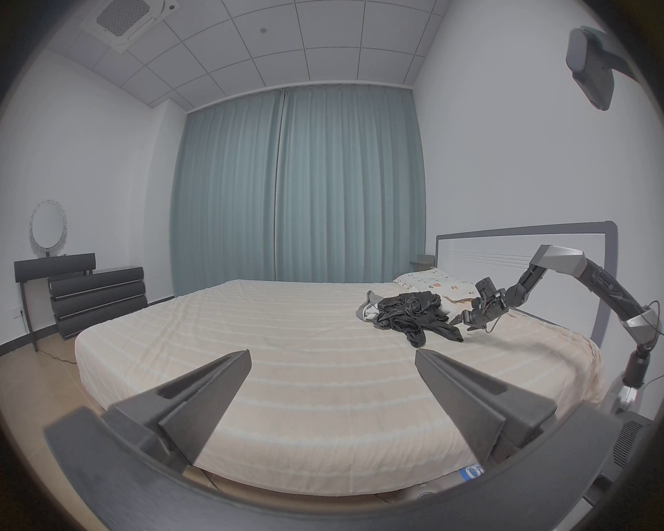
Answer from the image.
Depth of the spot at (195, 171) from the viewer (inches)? 75.0 inches.
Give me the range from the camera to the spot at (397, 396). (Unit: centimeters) 33.2 centimeters.
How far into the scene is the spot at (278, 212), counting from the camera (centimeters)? 192.6 centimeters.
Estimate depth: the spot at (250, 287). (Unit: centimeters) 137.2 centimeters.
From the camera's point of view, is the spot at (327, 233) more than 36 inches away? Yes.
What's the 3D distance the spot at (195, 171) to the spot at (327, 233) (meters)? 2.023 meters.
